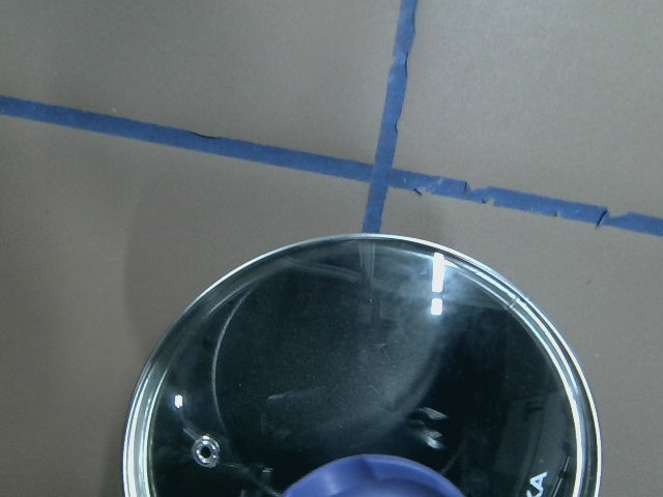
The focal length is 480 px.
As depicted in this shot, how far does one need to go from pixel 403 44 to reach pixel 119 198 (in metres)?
0.174

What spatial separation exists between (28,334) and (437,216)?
9.29 inches

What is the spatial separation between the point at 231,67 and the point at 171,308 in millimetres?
134

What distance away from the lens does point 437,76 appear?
0.259 m

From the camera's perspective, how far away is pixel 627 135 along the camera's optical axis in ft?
0.869

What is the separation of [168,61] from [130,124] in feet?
0.129

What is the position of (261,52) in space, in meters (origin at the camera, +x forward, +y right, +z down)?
(0.256, -0.037, -0.106)

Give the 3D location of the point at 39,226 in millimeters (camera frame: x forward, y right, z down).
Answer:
(261, -159, -14)

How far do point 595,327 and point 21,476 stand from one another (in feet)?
1.112

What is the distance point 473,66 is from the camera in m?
0.259

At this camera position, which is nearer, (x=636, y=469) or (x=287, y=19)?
(x=287, y=19)

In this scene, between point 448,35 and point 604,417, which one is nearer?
point 448,35

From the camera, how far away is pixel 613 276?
0.893 feet

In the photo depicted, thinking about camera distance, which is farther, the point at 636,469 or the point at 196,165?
the point at 636,469

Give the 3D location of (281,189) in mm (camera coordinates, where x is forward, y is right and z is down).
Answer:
(263, -28, -34)

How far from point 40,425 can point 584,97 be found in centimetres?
35.3

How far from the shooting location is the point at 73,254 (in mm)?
263

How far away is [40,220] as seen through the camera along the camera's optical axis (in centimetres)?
26.1

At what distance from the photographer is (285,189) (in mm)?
263

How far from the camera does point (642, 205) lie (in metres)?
0.269

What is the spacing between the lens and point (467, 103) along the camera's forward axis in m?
0.261
